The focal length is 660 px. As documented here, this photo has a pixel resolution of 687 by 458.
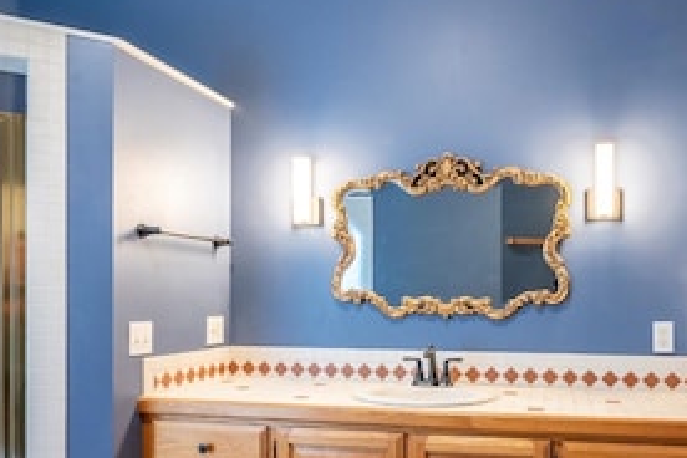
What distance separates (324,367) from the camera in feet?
8.60

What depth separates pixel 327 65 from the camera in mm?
2760

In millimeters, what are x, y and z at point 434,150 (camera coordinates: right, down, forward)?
(371, -295, 2589)

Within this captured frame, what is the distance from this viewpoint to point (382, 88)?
268 cm

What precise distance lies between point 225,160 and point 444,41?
99cm

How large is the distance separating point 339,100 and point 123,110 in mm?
845

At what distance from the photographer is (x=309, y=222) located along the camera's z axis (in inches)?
106

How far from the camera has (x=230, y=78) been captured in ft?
9.47

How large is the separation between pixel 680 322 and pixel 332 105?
61.8 inches

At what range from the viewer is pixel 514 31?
2521 mm

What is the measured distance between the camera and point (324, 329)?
2651 mm

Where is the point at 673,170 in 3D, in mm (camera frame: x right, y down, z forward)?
(1189, -207, 2265)

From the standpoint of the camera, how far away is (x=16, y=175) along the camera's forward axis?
2151 millimetres

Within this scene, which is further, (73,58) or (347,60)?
(347,60)

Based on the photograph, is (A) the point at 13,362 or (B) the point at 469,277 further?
(B) the point at 469,277

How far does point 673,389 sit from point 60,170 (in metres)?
2.13

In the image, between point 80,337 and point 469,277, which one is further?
point 469,277

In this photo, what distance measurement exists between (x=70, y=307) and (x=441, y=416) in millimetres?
1171

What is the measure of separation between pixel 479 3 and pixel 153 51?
4.54ft

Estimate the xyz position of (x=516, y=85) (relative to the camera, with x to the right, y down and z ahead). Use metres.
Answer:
(0.67, -0.53, 2.50)

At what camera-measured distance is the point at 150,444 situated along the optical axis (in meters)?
2.21
